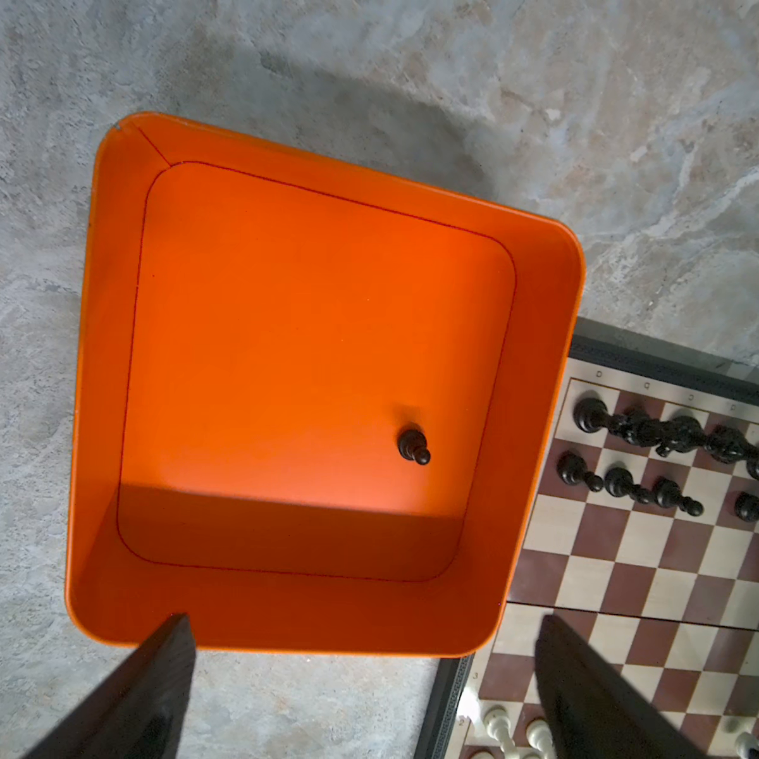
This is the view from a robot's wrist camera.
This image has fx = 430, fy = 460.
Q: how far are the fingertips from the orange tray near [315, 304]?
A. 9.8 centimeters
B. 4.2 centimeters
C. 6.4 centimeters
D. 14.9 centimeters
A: D
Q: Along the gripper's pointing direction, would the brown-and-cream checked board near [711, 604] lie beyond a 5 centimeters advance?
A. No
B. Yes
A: B
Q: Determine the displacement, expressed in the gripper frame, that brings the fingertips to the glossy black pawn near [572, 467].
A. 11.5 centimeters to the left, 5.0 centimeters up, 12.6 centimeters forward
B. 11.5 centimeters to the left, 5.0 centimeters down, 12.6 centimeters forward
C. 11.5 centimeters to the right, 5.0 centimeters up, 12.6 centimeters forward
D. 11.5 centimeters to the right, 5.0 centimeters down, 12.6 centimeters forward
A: D
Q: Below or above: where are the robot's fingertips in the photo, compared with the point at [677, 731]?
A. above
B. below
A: A
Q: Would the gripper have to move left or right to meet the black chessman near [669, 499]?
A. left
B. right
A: B
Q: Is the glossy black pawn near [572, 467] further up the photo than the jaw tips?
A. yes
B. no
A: A
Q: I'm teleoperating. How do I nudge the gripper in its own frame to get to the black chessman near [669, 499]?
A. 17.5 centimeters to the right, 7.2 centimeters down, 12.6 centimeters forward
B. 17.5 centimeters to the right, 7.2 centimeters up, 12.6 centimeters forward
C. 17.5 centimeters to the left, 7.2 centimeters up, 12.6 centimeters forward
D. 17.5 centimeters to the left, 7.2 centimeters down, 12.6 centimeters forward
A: A
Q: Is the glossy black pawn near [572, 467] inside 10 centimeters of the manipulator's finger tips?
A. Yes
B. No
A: B
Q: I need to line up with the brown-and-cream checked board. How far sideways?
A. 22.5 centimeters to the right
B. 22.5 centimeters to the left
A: A
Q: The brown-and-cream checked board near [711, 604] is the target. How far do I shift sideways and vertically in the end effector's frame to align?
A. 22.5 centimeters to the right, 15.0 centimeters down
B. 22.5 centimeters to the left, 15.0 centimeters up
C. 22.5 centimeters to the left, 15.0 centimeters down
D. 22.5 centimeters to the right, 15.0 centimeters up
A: A
